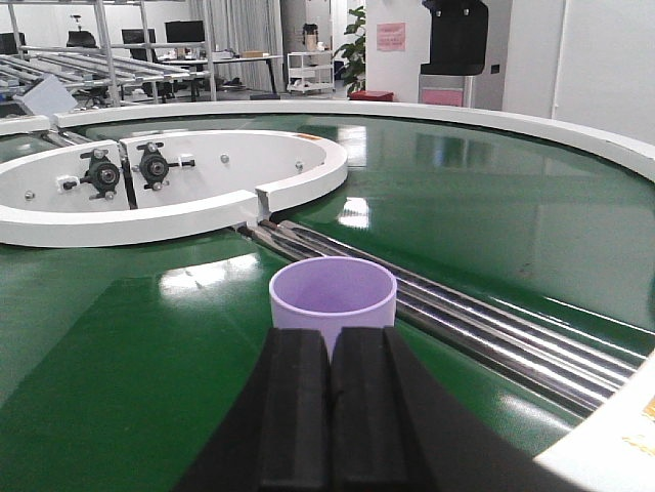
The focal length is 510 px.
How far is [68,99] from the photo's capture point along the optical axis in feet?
6.057

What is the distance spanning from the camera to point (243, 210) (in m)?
0.673

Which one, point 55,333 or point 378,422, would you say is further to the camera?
point 55,333

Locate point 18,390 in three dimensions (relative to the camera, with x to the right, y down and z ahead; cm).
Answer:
(-22.7, 11.9, 37.6)

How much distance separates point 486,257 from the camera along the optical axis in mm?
562

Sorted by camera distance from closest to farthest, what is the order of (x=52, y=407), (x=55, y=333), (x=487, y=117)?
1. (x=52, y=407)
2. (x=55, y=333)
3. (x=487, y=117)

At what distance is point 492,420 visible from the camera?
33.2 centimetres

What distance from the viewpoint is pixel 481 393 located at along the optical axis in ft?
1.170

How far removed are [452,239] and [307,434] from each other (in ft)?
1.820

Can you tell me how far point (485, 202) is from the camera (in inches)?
29.04

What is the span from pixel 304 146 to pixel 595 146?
1.835 ft

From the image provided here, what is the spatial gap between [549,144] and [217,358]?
91.8cm

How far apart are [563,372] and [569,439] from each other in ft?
0.375

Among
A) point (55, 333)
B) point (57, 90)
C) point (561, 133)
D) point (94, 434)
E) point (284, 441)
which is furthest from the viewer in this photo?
point (57, 90)

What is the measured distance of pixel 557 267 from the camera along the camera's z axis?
1.751 ft

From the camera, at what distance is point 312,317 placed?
26.9 centimetres

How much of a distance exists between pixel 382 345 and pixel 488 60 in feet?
10.722

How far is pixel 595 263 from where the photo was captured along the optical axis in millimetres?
535

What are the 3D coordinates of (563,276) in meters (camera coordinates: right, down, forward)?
(0.240, 0.048, 0.513)

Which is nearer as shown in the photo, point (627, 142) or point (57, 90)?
point (627, 142)

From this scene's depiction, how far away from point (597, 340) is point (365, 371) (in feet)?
1.247

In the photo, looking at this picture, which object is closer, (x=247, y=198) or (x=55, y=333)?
(x=55, y=333)

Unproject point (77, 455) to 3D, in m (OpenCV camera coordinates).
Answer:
(-0.154, 0.140, 0.315)
